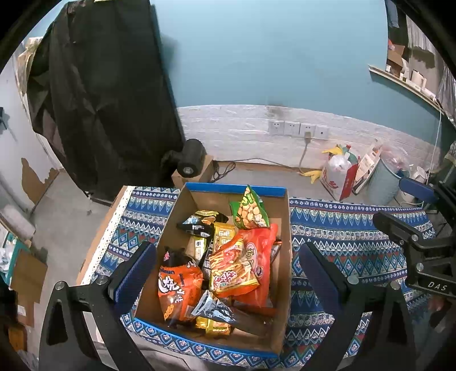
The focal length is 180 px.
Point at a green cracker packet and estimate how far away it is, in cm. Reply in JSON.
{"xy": [251, 211], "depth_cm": 31.1}
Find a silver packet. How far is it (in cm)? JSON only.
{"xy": [214, 308], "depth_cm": 22.9}
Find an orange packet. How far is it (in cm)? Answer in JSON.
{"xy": [179, 285], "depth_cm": 26.9}
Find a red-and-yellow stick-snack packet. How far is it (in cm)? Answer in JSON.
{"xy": [234, 268], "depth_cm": 24.8}
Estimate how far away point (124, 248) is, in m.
0.413
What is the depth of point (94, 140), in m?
0.484
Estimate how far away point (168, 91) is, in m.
0.771
